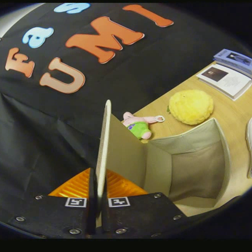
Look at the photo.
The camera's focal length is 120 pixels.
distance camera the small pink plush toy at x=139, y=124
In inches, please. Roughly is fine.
21 in.

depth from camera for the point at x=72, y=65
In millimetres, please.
565 mm.

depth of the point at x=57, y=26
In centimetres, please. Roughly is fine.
38 cm.

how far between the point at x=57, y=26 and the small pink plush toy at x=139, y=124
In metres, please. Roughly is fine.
0.63 m.

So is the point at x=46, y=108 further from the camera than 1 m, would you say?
No.

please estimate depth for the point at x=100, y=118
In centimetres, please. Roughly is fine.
87 cm.

